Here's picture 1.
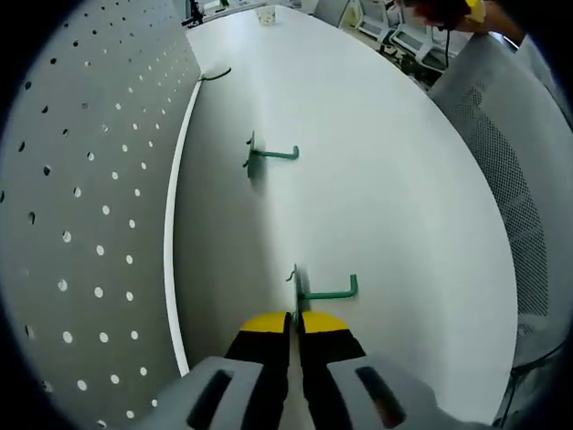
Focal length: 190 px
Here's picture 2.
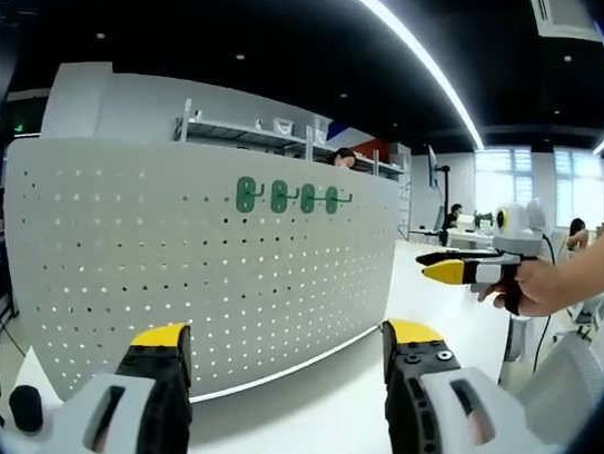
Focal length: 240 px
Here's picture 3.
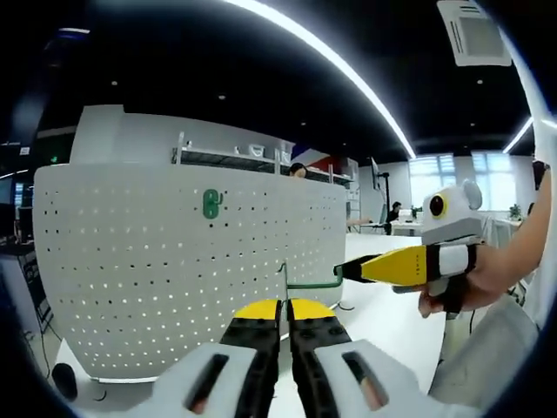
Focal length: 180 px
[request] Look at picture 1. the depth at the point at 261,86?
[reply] 8.8 inches.
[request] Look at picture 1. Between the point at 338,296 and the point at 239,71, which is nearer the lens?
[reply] The point at 338,296.
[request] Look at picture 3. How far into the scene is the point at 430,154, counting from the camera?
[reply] 162.9 inches.
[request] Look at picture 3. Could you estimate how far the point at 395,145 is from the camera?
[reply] 159.9 inches.
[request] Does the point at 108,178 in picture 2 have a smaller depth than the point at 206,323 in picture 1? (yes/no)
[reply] No.
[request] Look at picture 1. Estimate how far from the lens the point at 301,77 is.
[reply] 8.8 inches.
